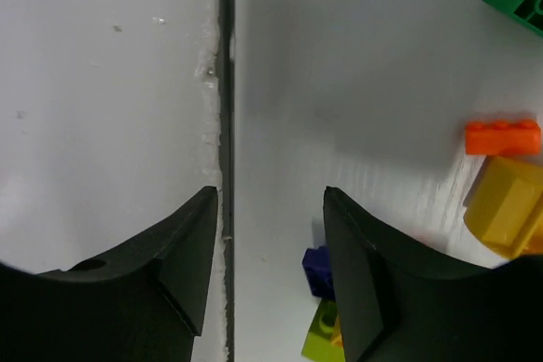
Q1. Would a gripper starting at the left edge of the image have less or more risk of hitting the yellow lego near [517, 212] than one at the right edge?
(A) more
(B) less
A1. B

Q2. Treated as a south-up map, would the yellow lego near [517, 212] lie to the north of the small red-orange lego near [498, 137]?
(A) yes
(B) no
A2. A

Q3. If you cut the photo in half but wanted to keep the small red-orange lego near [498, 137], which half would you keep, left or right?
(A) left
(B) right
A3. B

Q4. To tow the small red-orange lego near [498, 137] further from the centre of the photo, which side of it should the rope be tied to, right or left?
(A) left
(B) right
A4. B

